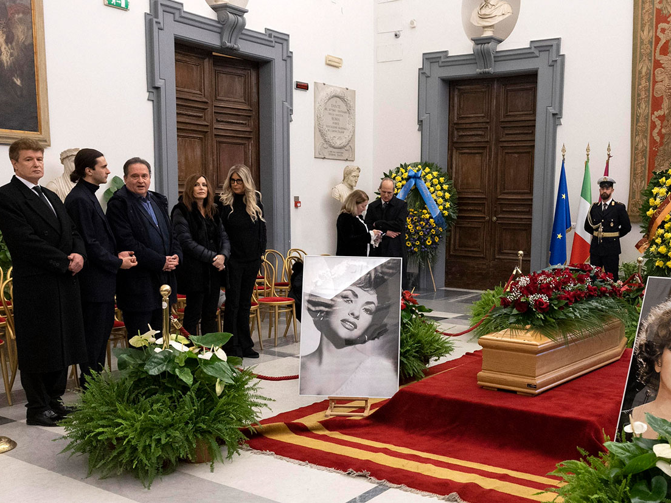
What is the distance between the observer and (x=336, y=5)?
30.9ft

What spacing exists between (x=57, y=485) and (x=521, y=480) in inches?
84.0

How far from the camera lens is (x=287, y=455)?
11.4ft

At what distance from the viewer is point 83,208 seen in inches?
165

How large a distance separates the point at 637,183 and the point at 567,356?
16.4ft

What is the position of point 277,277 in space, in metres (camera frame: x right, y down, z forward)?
(-0.73, 0.32, 8.46)

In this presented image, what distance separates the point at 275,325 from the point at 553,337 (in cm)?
299

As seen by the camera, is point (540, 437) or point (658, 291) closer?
point (658, 291)

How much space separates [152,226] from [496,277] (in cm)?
637

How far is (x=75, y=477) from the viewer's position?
320 cm

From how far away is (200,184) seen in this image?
5.09 meters

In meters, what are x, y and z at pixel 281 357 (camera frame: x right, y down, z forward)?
(-0.46, 0.91, 5.73)

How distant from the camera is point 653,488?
190 cm

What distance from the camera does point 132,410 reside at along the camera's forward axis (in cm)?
313

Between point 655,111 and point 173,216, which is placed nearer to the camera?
point 173,216

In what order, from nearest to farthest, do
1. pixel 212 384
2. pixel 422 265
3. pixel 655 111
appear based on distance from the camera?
pixel 212 384 < pixel 655 111 < pixel 422 265

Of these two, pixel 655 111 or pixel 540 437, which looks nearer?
pixel 540 437

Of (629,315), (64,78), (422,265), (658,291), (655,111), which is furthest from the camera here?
(422,265)

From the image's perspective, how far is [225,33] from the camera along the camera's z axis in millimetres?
7672

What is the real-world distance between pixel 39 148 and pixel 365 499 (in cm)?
262

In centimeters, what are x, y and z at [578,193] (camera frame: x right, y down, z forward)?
(318, -76, 879)

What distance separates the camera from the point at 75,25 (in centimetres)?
629

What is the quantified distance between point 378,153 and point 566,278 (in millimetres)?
6450
